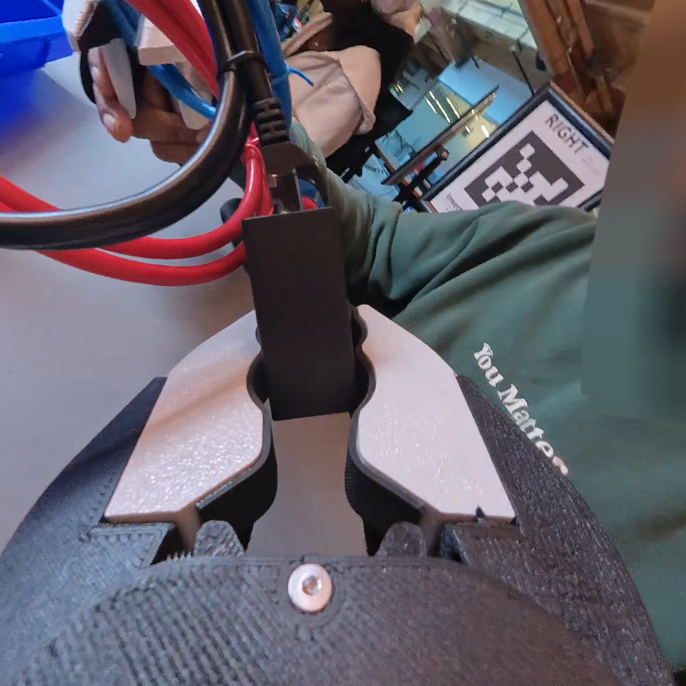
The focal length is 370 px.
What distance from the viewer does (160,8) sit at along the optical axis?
0.344ft

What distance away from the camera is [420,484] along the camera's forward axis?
0.070 meters

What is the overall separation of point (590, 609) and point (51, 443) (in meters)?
0.196

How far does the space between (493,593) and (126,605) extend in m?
0.049

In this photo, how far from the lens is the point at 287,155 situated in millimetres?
94

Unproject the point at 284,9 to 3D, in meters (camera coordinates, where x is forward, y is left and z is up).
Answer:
(2.195, 0.368, 2.061)

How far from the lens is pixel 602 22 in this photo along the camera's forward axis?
14.634 ft

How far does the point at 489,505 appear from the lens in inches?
2.65

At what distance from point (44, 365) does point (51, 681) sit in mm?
180

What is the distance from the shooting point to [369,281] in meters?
0.482

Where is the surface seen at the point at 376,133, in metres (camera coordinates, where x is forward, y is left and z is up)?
(1.178, -0.100, 0.676)

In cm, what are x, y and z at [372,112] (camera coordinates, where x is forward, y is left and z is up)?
(100.1, -7.4, 63.2)

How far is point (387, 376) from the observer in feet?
0.314

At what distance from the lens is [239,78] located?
8.5 centimetres

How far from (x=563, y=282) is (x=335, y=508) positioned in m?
0.269

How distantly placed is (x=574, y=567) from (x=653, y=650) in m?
0.011

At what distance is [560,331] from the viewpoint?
30.9 cm

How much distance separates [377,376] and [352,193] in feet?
1.341
